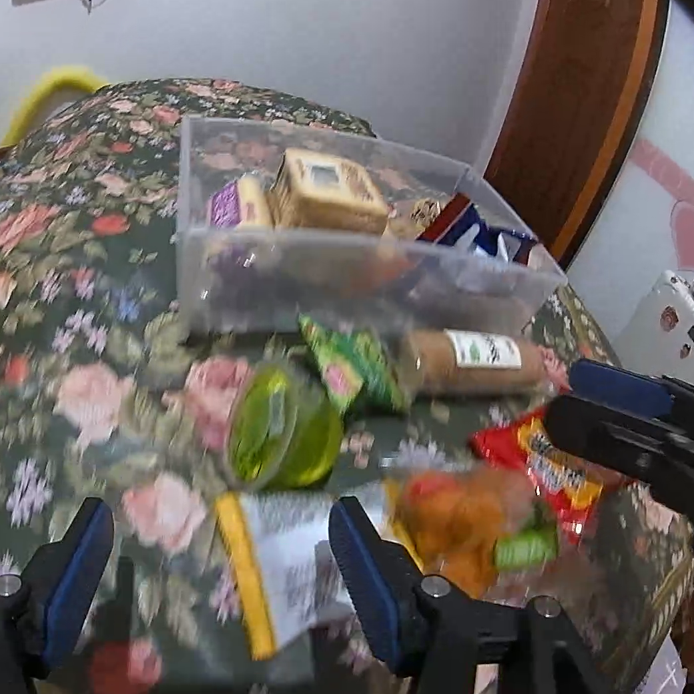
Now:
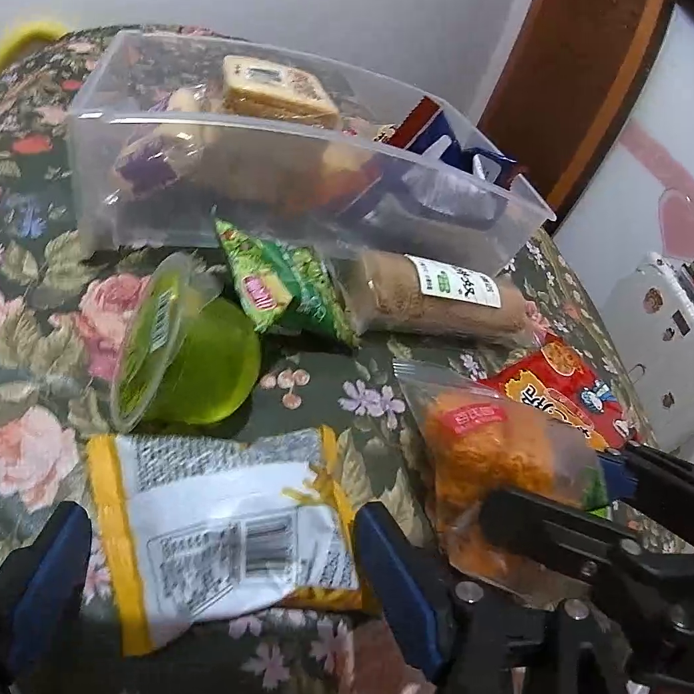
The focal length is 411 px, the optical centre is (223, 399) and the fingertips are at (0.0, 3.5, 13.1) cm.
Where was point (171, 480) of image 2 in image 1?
[289, 528]
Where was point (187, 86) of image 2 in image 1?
[248, 169]
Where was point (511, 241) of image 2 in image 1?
[530, 305]
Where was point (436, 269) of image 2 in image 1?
[468, 341]
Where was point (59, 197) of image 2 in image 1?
[147, 281]
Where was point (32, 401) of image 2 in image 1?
[160, 468]
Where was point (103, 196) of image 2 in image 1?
[199, 292]
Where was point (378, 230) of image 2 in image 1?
[419, 305]
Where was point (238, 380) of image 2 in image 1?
[327, 450]
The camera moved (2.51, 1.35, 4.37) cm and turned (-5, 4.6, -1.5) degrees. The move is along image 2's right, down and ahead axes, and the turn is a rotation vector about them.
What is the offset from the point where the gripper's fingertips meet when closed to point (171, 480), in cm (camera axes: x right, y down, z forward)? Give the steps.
Same point in image 1: (289, 528)
Lens distortion: small
Without the rotation = (289, 528) rotated by (5, -4.6, 1.5) degrees = (252, 490)
Shift in x = 252 − 171 = 81 px
Pixels from centre = 252 − 223 = 29 px
Depth = (focal length × move right − pixels from centre × move ahead) ÷ shift = (411 × 2.51 − 29 × 4.37) ÷ 81 = (1031.61 − 126.73) ÷ 81 = 904.88 ÷ 81 = 11.2 cm
Right of the camera = (x − centre x) × depth ÷ focal length = (171 − 223) × 11.2 ÷ 411 = -1.4 cm
Down from the camera = (y − centre y) × depth ÷ focal length = (480 − 399) × 11.2 ÷ 411 = 2.2 cm
From the fingertips = (right, down, depth) − fingertips = (-1.4, 2.2, 11.2) − (0.0, 3.5, 13.1) = (-1.4, -1.3, -1.9) cm
Would the fingertips close on that exact spot? maybe
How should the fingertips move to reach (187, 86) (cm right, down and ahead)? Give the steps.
Same point in image 1: (248, 169)
Lens distortion: too large to triangulate
Estimated depth ≈ 22.2 cm
Right of the camera ≈ -2.5 cm
Down from the camera ≈ -21.6 cm
From the fingertips = (right, down, depth) − fingertips = (-2.5, -21.6, 22.2) − (0.0, 3.5, 13.1) = (-2.5, -25.1, 9.1) cm
Would the fingertips close on that exact spot? no
